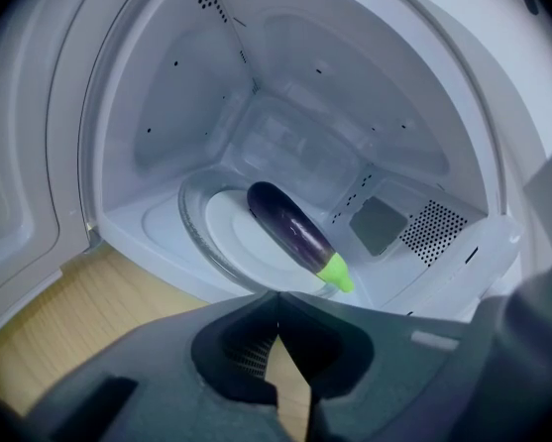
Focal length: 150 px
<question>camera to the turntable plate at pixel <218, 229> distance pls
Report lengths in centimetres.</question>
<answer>Roughly 13.1cm.</answer>
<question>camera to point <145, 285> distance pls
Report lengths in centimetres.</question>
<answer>Roughly 10.2cm.</answer>
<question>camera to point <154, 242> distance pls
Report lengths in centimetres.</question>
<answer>Roughly 9.2cm.</answer>
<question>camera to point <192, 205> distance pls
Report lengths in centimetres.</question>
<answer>Roughly 14.5cm.</answer>
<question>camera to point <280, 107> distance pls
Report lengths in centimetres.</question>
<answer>Roughly 24.9cm.</answer>
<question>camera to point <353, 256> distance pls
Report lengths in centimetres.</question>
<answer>Roughly 22.4cm.</answer>
